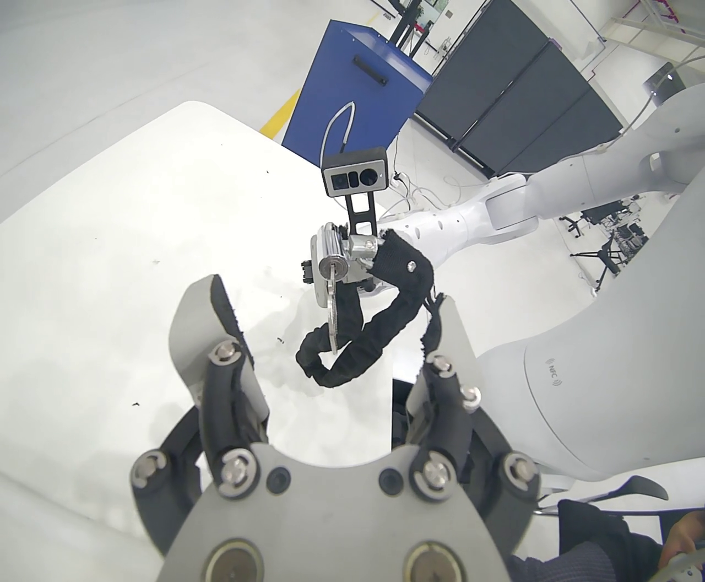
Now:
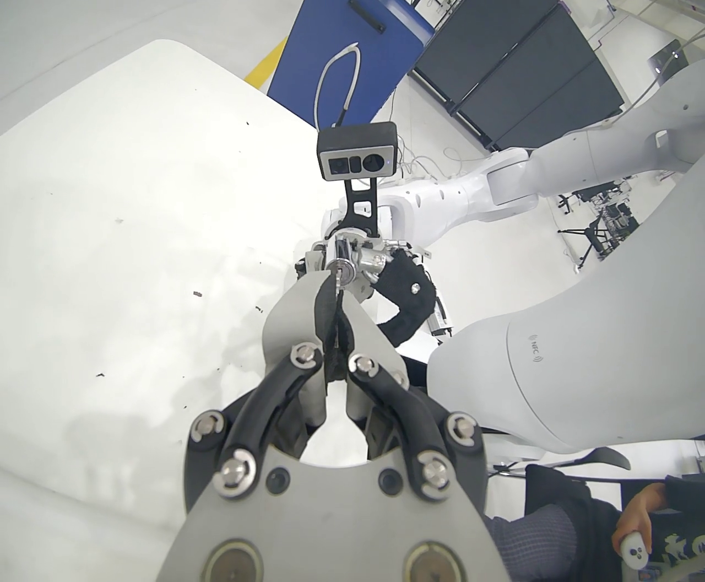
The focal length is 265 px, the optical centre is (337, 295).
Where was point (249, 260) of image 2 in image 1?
[269, 294]
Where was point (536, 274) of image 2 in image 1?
[552, 298]
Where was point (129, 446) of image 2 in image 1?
hidden
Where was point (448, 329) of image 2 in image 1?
hidden
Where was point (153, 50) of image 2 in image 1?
[182, 110]
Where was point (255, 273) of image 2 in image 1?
[275, 306]
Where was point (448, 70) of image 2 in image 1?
[447, 111]
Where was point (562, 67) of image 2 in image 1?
[558, 99]
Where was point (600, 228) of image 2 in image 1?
[613, 249]
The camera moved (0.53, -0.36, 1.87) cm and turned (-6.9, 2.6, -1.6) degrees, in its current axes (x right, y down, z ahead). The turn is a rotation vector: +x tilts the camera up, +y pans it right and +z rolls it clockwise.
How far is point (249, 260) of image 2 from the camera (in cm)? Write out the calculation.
Match in image 1: (269, 294)
Lens distortion: small
Corrected for the turn = (269, 294) rotated by (6.9, -2.6, 1.6) degrees = (256, 260)
Parallax in x = 256 - 249 = 7 px, too small to triangulate
Depth ≈ 39.8 cm
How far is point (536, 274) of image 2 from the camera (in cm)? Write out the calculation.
Match in image 1: (552, 298)
Lens distortion: too large to triangulate
Depth ≈ 296.2 cm
